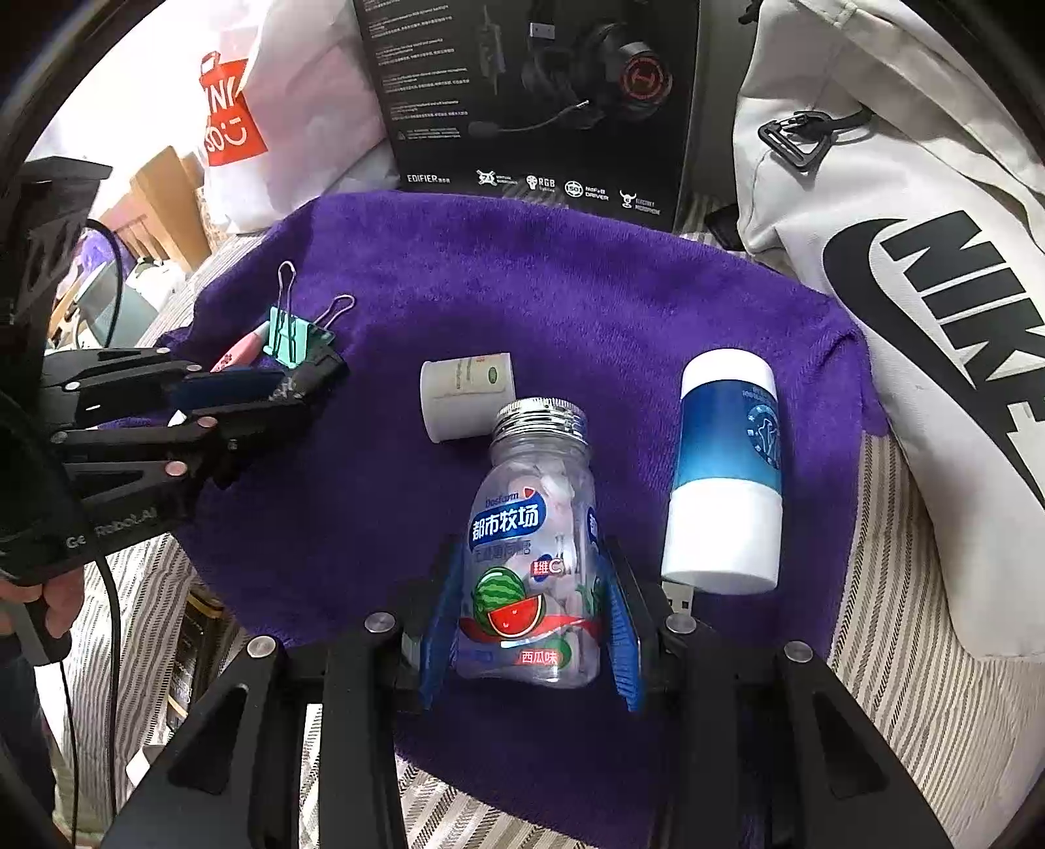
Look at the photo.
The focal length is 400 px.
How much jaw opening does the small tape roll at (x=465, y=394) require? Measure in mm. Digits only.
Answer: 31
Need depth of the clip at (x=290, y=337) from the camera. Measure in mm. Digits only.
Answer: 170
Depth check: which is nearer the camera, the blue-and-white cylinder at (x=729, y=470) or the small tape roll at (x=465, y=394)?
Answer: blue-and-white cylinder
